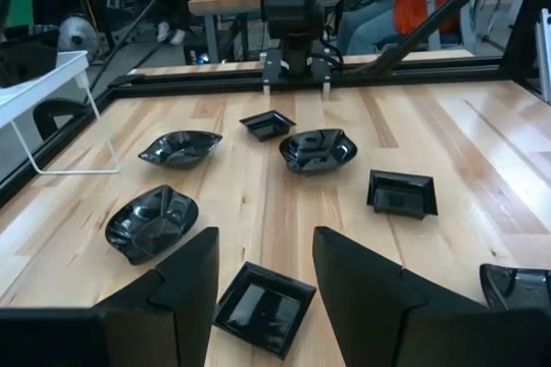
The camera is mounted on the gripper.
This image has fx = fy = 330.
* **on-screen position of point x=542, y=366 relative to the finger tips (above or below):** Below.
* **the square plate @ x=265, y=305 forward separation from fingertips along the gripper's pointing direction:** 0.11 m.
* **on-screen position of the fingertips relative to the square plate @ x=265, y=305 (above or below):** Above.
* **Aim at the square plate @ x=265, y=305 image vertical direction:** Down.
